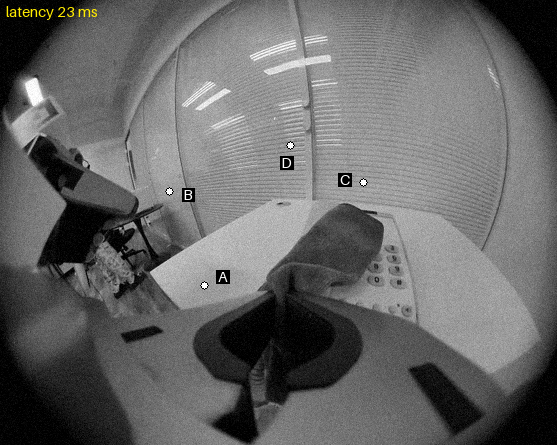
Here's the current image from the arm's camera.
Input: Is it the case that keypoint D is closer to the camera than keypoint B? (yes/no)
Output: Yes
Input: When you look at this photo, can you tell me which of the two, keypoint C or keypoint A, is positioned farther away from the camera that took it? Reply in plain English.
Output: I think keypoint C.
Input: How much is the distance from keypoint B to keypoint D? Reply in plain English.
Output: ~150.3 cm
